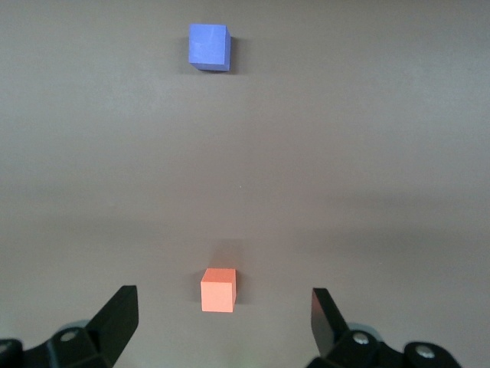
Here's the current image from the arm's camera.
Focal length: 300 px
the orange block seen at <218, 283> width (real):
6.5 centimetres
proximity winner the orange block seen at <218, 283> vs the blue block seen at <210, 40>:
the blue block
